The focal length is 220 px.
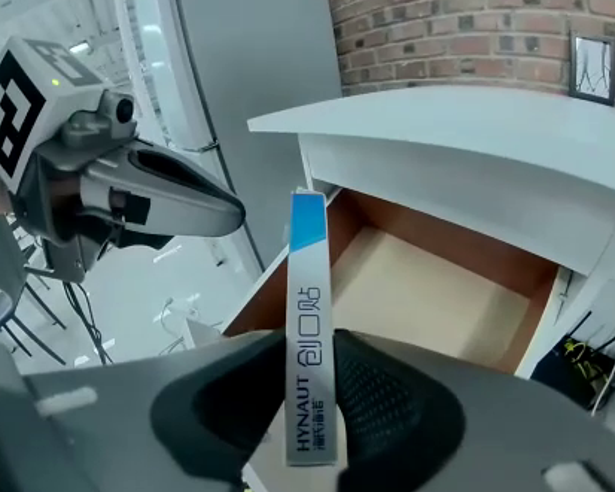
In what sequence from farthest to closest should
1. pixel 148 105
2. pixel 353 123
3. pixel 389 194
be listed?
pixel 148 105
pixel 389 194
pixel 353 123

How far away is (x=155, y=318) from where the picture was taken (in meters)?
1.058

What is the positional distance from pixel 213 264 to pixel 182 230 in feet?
3.814

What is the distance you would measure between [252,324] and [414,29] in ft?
2.788

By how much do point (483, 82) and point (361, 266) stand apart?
23.35 inches

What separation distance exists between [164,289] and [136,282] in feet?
0.953

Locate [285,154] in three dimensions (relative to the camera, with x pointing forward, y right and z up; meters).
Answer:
(0.680, -0.073, 0.293)

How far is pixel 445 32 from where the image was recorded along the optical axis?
1.271 feet

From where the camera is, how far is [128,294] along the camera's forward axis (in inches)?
47.29

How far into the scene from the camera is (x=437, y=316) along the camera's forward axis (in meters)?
0.260

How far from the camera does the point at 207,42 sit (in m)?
0.396

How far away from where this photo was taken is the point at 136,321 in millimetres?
1078

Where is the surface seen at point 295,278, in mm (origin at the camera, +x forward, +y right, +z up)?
(113, -6, -16)

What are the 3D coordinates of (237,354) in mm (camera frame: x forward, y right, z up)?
(75, -24, -38)

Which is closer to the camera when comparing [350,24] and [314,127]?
[314,127]

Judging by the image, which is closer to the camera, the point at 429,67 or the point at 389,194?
the point at 389,194

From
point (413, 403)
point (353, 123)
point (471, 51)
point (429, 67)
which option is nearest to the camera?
point (413, 403)

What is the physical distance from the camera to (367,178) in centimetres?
21.7

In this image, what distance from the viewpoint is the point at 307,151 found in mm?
272

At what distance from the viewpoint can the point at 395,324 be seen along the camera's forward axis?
0.285 meters

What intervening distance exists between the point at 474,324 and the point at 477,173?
0.197m

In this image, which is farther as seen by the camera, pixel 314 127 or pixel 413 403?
pixel 314 127

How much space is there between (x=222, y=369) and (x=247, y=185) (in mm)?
641
